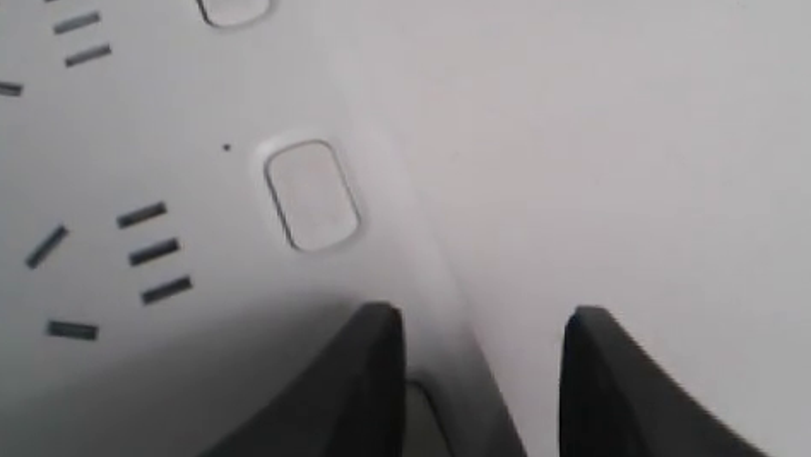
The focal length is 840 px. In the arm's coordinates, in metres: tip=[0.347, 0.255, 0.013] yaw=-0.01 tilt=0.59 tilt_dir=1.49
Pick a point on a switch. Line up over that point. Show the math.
Switch: pixel (426, 451)
Where the gripper would land: (478, 415)
Gap right in the image ~ -0.008 m
Gap up in the image ~ -0.005 m
Image right, in the arm's axes = (cos(yaw), sin(yaw)) = (cos(-0.01), sin(-0.01)) = (1.000, -0.010)
Image up, in the arm's axes = (-sin(yaw), cos(yaw)) = (0.010, 1.000)
Move = gap right * image right + gap up * image up = -0.008 * (1.000, -0.010) + (-0.005) * (0.010, 1.000) = (-0.008, -0.005) m
Target = tip + move = (0.347, 0.255) + (-0.008, -0.005) = (0.339, 0.250) m
Length of the move = sqrt((-0.008)**2 + (-0.005)**2) = 0.009 m
Lined up before the move (within 0.02 m)? 0.009 < 0.02, so yes
